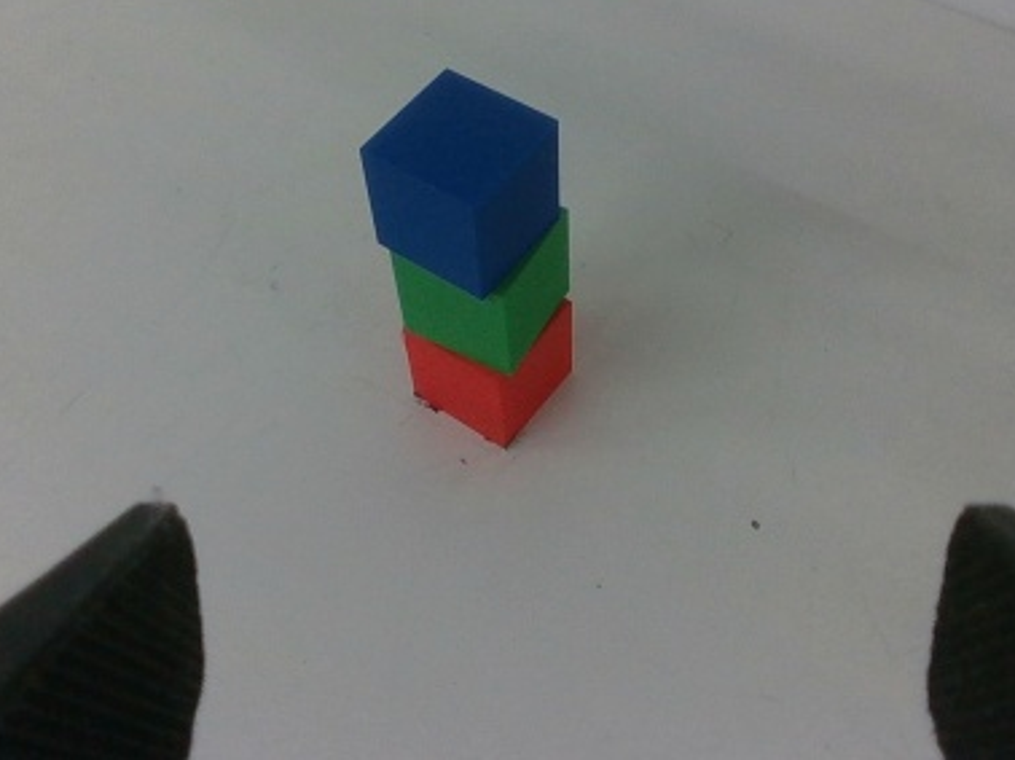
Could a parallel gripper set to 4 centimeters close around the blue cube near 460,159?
nope
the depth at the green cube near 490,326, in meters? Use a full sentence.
From the lens, the green cube near 490,326 is about 0.459 meters away.
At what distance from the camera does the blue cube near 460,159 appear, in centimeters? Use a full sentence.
The range from the camera to the blue cube near 460,159 is 41.5 centimeters.
